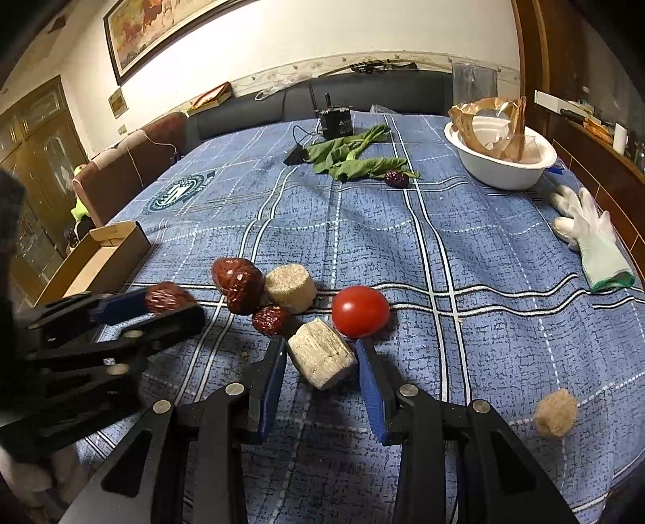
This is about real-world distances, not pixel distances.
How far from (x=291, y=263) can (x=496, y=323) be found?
6.01 inches

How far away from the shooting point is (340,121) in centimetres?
37.2

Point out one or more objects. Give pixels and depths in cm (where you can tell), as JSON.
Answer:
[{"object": "pale beige block", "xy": [321, 359], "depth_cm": 11.3}, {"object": "tomato", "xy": [361, 310], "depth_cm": 12.7}, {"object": "white bowl", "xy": [504, 166], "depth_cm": 17.9}, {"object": "beige ball", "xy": [555, 411]}]

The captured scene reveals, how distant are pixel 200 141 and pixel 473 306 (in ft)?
5.741

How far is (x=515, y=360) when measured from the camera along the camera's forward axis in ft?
0.343

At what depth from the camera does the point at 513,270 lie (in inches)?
5.67

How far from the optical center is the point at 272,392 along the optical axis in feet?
0.273

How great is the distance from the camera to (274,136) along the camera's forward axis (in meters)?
0.486

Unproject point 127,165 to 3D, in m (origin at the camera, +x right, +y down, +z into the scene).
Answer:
(-1.216, -0.716, 1.106)

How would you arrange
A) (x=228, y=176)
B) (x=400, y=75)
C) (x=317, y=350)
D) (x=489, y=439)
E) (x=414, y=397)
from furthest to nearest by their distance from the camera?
(x=400, y=75) → (x=228, y=176) → (x=317, y=350) → (x=414, y=397) → (x=489, y=439)

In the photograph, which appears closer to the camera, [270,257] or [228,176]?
[270,257]

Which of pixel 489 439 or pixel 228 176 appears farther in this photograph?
pixel 228 176

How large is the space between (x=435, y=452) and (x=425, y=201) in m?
0.224

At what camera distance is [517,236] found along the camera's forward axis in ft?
0.539

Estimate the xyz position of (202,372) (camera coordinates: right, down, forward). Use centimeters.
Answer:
(-7.5, 6.2, 14.1)

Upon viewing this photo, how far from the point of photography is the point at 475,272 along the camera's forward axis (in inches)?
5.83

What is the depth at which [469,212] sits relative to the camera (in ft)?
0.633

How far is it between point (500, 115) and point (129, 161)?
178.9cm
